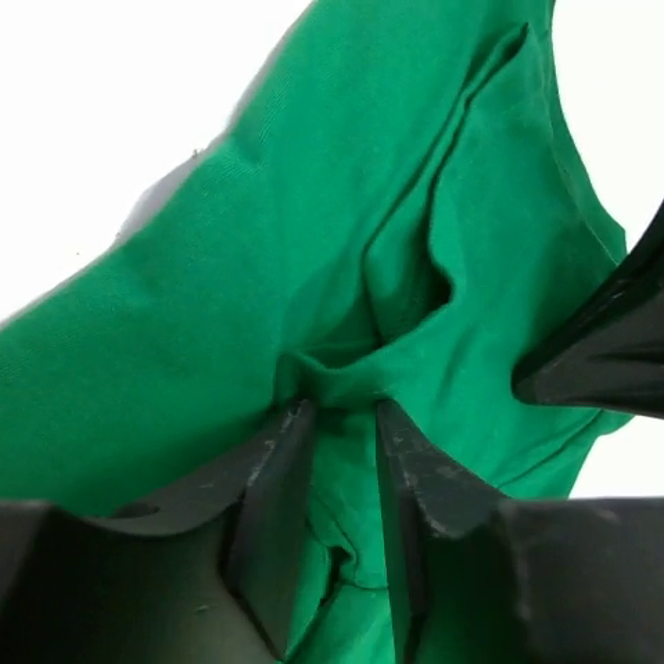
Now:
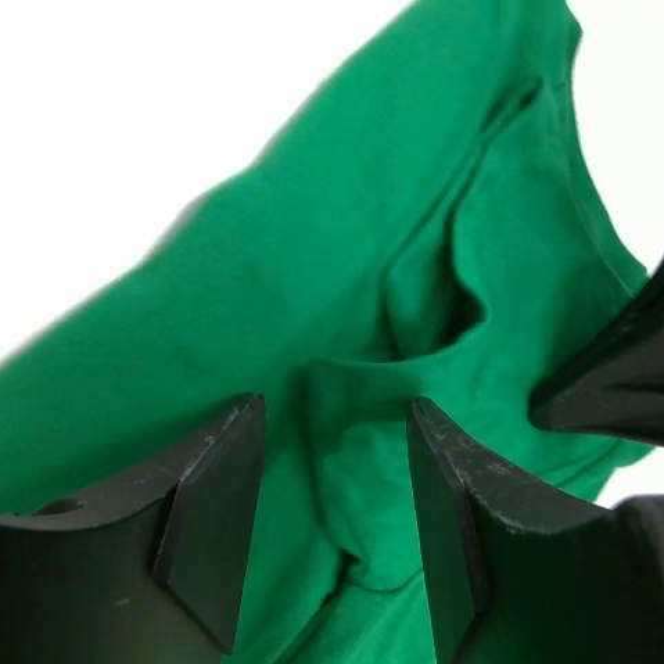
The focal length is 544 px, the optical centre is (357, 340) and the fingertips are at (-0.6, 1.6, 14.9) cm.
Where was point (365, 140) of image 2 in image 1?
[341, 103]
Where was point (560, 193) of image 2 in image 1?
[545, 152]
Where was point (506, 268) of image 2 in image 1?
[491, 235]
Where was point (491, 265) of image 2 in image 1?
[475, 233]
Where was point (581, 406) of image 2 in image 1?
[567, 378]
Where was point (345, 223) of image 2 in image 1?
[325, 199]
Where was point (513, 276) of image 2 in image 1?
[501, 243]
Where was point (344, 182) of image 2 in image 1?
[321, 152]
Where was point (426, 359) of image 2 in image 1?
[402, 341]
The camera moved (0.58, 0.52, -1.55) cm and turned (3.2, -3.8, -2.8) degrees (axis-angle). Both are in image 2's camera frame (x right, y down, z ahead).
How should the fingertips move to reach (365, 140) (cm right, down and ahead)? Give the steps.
Same point in image 1: (341, 103)
Lens distortion: small
Without the rotation = (341, 103) rotated by (-3.2, 3.8, 2.8) degrees = (388, 139)
Shift in x = 388 − 365 = 23 px
Pixels from centre = 388 − 357 = 31 px
Depth = (focal length × move right − pixels from centre × move ahead) / shift = (544 × 0.58 − 31 × (-1.55)) / 23 = (315.52 − (-48.05)) / 23 = 363.57 / 23 = 15.8 cm
Right of the camera = (x − centre x) × depth / focal length = (365 − 357) × 15.8 / 544 = 0.2 cm
Down from the camera = (y − centre y) × depth / focal length = (140 − 340) × 15.8 / 544 = -5.8 cm
From the fingertips = (right, down, depth) − fingertips = (0.2, -5.8, 15.8) − (-0.6, 1.6, 14.9) = (0.8, -7.4, 0.9) cm
If I closed now, would that point be between the fingertips? no
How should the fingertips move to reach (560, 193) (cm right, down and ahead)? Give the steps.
Same point in image 1: (545, 152)
Lens distortion: small
Without the rotation = (545, 152) rotated by (-3.2, 3.8, 2.8) degrees = (591, 191)
Shift in x = 591 − 560 = 31 px
Pixels from centre = 591 − 357 = 234 px
Depth = (focal length × move right − pixels from centre × move ahead) / shift = (544 × 0.58 − 234 × (-1.55)) / 31 = (315.52 − (-362.7)) / 31 = 678.22 / 31 = 21.9 cm
Right of the camera = (x − centre x) × depth / focal length = (560 − 357) × 21.9 / 544 = 8.2 cm
Down from the camera = (y − centre y) × depth / focal length = (193 − 340) × 21.9 / 544 = -5.9 cm
From the fingertips = (right, down, depth) − fingertips = (8.2, -5.9, 21.9) − (-0.6, 1.6, 14.9) = (8.8, -7.5, 7.0) cm
If I closed now, would that point be between the fingertips? no
